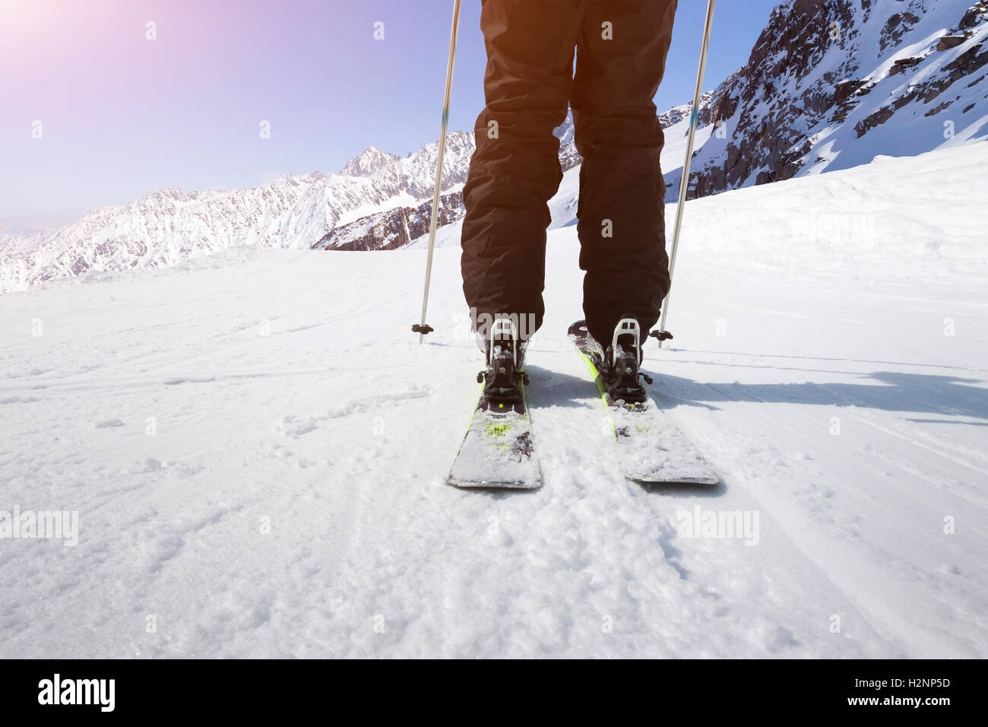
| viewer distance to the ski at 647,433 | 92.9 cm |
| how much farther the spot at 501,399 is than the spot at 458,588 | 45.4 cm |
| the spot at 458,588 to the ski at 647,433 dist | 45.2 cm |
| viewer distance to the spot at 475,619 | 56.8 cm |
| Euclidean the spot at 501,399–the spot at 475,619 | 52.6 cm |
